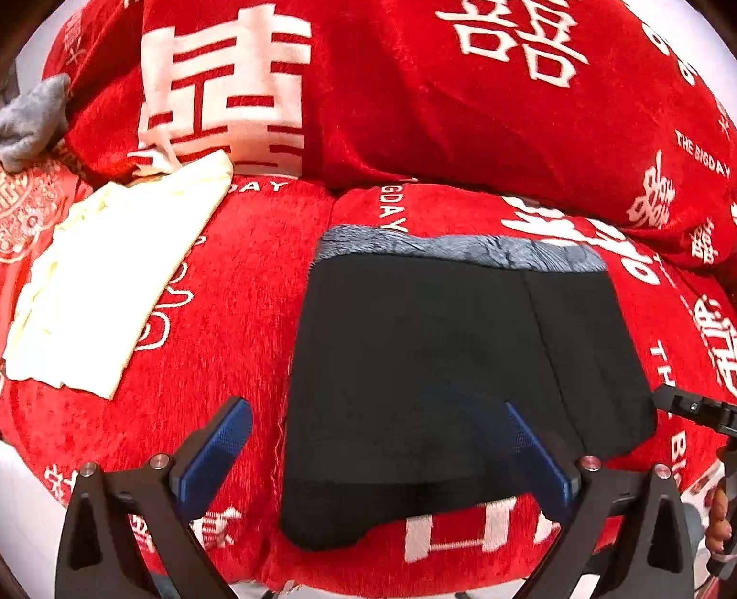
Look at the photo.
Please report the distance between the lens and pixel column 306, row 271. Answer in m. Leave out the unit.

0.320

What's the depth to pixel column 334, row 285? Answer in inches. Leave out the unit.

7.4

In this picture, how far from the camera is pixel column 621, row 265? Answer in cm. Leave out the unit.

35.9

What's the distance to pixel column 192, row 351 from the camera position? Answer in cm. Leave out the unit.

22.4

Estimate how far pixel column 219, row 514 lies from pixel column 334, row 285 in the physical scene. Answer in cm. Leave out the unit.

19.7

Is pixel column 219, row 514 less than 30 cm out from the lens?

yes

